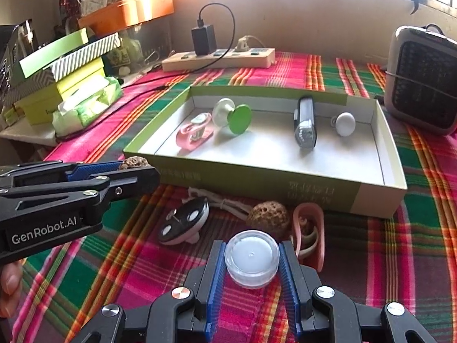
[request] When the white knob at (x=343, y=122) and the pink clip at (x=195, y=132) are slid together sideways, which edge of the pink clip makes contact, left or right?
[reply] Right
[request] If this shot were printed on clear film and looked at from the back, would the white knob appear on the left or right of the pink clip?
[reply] Left
